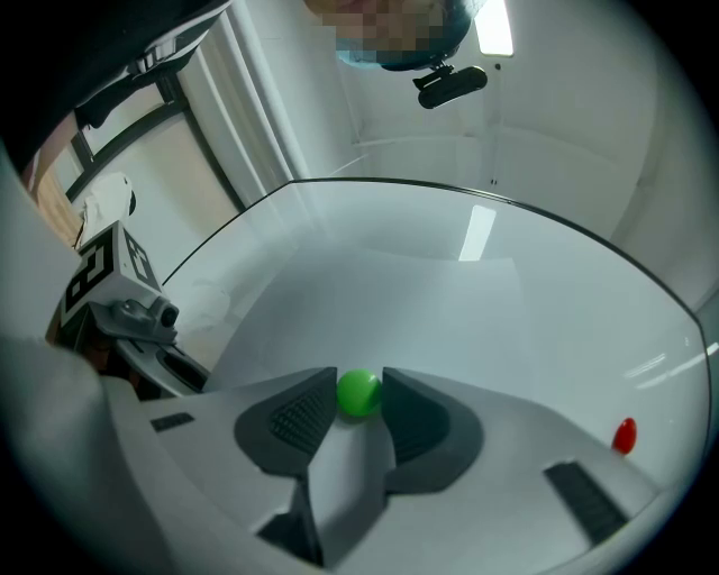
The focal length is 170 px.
Looking through the camera, the green magnet at [360, 393] is about 10.4 centimeters away.
For the surface at [330, 276] versus the surface at [378, 160], closer to the camera is the surface at [330, 276].
The surface at [481, 184] sits 122.3 centimeters from the camera.
Comparing the surface at [344, 257] and the surface at [416, 133], the more distant object is the surface at [416, 133].
Straight-line distance, the green magnet at [360, 393] to the surface at [481, 184]: 187.7 centimeters.
